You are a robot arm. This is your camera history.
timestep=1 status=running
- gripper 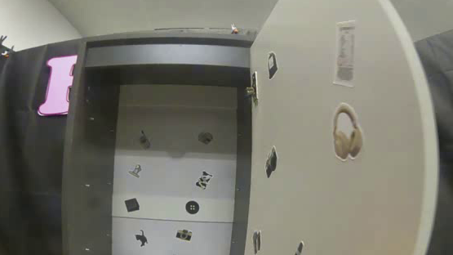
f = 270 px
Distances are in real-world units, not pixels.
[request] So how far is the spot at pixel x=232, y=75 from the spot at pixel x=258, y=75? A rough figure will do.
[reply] 142 millimeters
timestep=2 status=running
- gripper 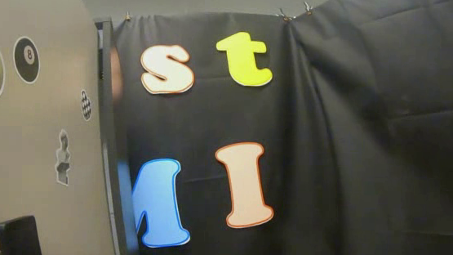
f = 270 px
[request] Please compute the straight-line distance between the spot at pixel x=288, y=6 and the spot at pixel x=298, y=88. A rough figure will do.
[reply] 556 millimeters
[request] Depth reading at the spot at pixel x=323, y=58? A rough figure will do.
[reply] 1020 millimeters
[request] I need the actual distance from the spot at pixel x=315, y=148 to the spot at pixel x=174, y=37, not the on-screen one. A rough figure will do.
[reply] 718 millimeters
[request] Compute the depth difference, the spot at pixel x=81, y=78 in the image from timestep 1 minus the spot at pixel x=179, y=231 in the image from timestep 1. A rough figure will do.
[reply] -169 millimeters
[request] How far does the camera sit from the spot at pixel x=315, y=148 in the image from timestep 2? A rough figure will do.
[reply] 950 millimeters
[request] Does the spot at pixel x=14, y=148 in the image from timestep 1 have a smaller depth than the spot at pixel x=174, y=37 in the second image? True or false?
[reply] True
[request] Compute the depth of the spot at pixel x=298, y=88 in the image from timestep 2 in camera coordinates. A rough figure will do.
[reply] 1022 millimeters
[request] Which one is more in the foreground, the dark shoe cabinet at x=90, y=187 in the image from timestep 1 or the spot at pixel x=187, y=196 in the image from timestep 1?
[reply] The dark shoe cabinet at x=90, y=187 in the image from timestep 1
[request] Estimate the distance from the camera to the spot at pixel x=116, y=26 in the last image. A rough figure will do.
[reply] 975 millimeters
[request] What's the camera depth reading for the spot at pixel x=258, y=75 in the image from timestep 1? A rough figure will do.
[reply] 521 millimeters
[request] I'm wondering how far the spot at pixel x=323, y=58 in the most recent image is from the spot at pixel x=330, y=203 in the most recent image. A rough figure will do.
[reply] 641 millimeters
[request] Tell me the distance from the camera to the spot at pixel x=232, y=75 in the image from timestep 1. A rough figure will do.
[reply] 651 millimeters
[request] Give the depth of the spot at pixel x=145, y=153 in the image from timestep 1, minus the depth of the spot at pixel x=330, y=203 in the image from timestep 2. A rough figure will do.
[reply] -157 millimeters
